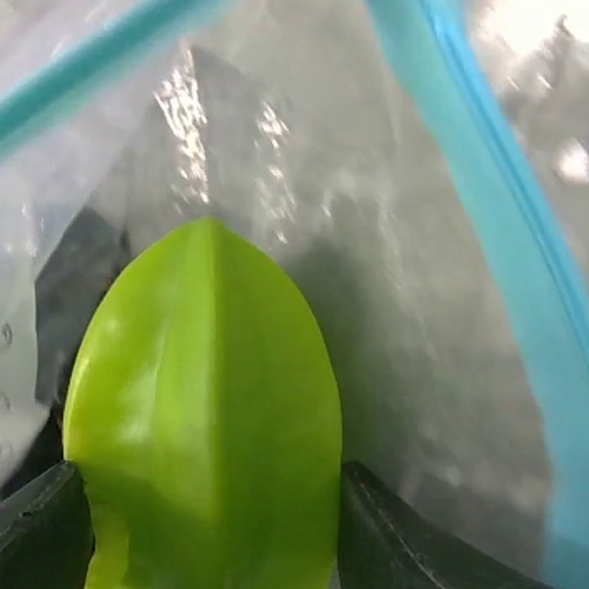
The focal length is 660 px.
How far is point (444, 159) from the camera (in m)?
0.12
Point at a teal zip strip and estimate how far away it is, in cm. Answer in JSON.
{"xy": [588, 554], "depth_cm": 11.2}
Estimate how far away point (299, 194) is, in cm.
14.6
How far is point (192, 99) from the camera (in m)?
0.17
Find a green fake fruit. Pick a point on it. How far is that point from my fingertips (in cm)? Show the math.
Where the fingertips would meet: at (212, 475), depth ≈ 14.9 cm
Green fake fruit: at (202, 417), depth ≈ 11.8 cm
Ahead = object depth − fingertip depth = 11.8 − 14.9 = -3.1 cm
Right of the fingertips ≈ -0.1 cm
Down from the fingertips ≈ -1.4 cm
Distance = √(ahead² + right² + down²) = √((-3.1)² + (-0.1)² + (-1.4)²) = 3.4 cm
